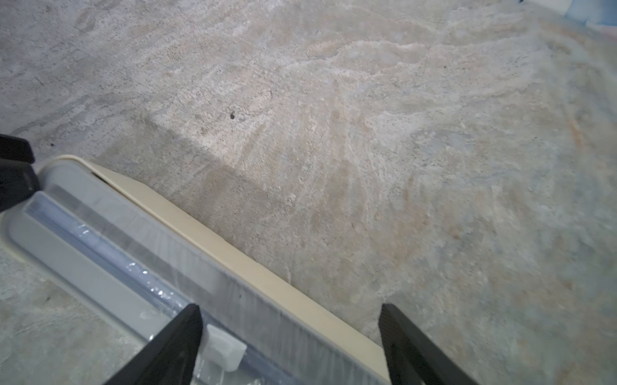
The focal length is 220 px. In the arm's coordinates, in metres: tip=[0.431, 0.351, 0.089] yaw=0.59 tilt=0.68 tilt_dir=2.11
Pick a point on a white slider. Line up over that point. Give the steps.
White slider: at (224, 347)
Going straight down, the gripper lands at: (293, 285)
Offset right in the image: about -0.034 m
Offset up in the image: about -0.016 m
Image right, in the arm's axes = (cos(yaw), sin(yaw)) = (cos(0.59), sin(0.59)) = (0.831, 0.556)
Image up, in the arm's axes = (-sin(yaw), cos(yaw)) = (-0.556, 0.831)
Move = offset right * image right + offset up * image up = -0.034 * (0.831, 0.556) + (-0.016) * (-0.556, 0.831) = (-0.019, -0.032) m
New position = tip + move = (0.431, 0.351) + (-0.019, -0.032) = (0.412, 0.319) m
Length of the move = sqrt((-0.019)^2 + (-0.032)^2) = 0.037 m
Lined up to begin with (within 0.02 m)? 0.037 >= 0.02, so no
